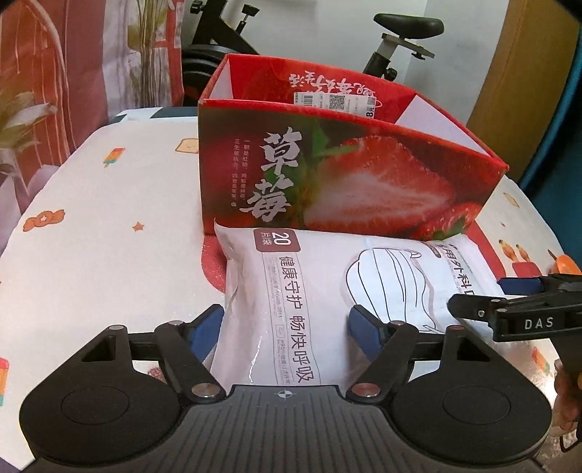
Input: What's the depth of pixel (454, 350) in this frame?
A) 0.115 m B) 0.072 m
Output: B)
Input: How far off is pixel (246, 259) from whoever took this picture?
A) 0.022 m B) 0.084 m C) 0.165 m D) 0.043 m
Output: C)
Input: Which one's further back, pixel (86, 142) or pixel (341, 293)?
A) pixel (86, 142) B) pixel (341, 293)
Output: A)
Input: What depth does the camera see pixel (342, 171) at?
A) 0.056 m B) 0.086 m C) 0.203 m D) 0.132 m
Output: C)
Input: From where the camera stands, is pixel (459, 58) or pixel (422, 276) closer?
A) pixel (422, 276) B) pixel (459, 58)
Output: A)
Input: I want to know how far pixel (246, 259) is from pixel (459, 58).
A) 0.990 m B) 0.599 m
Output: A)
